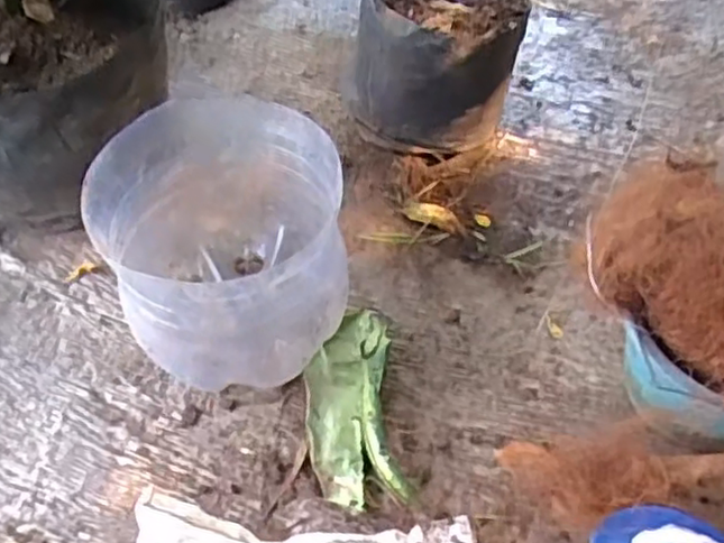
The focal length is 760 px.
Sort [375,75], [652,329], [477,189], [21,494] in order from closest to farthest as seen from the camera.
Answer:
[652,329]
[21,494]
[375,75]
[477,189]

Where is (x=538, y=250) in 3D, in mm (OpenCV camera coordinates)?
(225, -26, 973)

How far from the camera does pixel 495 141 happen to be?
1.091 m

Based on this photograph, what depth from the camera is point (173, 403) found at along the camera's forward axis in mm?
848

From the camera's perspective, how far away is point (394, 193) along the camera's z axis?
1022 millimetres

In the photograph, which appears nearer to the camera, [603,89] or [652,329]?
[652,329]

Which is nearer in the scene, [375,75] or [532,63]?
[375,75]

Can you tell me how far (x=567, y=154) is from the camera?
1.076 meters

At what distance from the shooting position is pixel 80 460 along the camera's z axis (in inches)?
31.84

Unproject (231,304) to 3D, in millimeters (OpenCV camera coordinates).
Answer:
(-116, 30, 680)

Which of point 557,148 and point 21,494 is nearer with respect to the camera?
point 21,494

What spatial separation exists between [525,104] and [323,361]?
0.532 metres

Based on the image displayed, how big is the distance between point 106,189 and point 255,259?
0.814ft

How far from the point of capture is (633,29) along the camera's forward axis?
48.63 inches

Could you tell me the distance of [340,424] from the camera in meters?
0.826

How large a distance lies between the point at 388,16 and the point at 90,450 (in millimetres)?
588

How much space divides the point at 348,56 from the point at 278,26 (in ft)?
0.463

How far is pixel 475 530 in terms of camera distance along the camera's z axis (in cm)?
75.5

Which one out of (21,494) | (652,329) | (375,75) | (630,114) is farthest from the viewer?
(630,114)

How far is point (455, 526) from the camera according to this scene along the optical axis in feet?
2.470

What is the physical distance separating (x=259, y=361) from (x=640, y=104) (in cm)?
71.0

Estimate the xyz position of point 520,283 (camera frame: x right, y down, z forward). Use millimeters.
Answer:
(196, 15, 946)

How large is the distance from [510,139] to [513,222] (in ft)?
0.504
